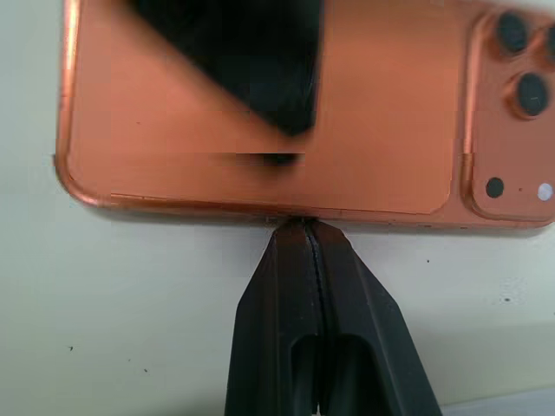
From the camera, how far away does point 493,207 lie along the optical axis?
0.107 m

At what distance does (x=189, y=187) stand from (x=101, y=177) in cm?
2.1

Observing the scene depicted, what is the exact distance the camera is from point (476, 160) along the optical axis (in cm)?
10.6

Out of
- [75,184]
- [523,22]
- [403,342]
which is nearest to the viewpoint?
[403,342]

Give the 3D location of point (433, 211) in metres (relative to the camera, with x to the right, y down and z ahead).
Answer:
(0.049, 0.001, 0.104)

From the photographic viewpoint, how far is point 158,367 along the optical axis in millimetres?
90

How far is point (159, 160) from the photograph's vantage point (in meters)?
0.080

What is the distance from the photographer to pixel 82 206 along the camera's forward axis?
0.292 ft

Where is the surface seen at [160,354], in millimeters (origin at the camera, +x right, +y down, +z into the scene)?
(-30, 39, 90)

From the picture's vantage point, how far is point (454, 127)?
106 millimetres

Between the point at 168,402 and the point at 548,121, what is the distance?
14.5cm

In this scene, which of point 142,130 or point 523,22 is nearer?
point 142,130

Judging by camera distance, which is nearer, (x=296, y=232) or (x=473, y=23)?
(x=296, y=232)

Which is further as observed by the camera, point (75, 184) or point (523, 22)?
point (523, 22)

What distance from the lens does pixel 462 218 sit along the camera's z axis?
0.107 m

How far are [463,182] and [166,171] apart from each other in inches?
3.46

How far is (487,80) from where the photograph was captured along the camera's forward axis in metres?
0.108

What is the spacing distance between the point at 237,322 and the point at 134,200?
0.040m

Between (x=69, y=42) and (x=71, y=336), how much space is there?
7.2 cm

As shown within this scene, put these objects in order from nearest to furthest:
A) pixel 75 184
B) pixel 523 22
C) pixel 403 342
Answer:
pixel 403 342, pixel 75 184, pixel 523 22

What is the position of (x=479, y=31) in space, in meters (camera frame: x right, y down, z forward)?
(0.066, -0.057, 0.108)

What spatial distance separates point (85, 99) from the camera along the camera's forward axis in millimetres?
78

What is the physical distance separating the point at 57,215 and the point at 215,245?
0.136 ft
